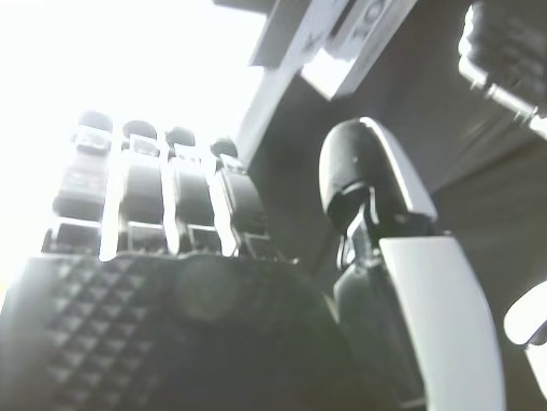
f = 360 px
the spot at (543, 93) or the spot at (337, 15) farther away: spot at (543, 93)
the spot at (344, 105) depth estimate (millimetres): 1097
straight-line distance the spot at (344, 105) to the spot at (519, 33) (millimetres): 742
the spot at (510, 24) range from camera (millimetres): 367
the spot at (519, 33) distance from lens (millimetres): 367
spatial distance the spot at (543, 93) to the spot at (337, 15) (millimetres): 261
